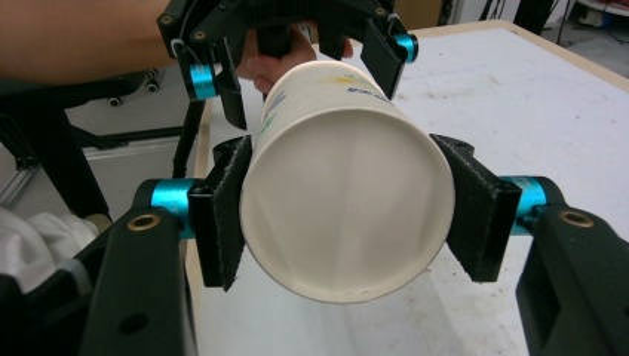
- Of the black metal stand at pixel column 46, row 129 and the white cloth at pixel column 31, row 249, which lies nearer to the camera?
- The white cloth.
